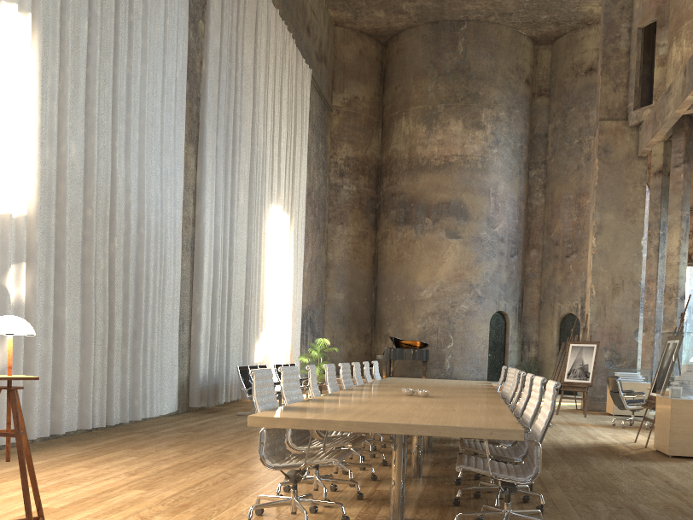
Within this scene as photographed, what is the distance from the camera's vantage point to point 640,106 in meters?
18.2

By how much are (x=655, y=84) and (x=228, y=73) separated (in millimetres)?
8900

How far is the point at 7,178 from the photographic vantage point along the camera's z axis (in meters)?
7.74

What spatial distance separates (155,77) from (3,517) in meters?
7.88

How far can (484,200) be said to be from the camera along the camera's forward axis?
24.1 meters

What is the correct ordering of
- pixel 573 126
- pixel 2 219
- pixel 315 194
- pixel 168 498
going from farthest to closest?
pixel 573 126, pixel 315 194, pixel 2 219, pixel 168 498

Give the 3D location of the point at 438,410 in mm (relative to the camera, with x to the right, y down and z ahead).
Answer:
(657, 1068, 5267)

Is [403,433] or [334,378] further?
[334,378]

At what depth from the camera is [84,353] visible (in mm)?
9079

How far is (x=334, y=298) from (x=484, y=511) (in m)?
20.1

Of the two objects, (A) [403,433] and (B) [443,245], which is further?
(B) [443,245]

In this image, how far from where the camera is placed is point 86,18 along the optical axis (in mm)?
9383

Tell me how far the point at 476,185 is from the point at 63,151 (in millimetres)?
17007

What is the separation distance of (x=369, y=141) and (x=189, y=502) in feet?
70.6

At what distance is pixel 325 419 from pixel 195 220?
941 cm

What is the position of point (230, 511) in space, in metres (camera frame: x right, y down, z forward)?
(-0.83, 1.76, 5.12)

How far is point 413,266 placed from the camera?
24248 millimetres

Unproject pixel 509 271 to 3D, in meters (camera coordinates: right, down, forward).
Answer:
(5.30, 0.39, 24.40)

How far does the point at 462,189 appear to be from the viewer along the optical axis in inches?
948

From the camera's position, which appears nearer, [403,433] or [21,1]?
[403,433]

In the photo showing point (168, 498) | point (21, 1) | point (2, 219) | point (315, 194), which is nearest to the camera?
point (168, 498)

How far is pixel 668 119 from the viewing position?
47.3 feet

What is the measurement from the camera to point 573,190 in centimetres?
2418
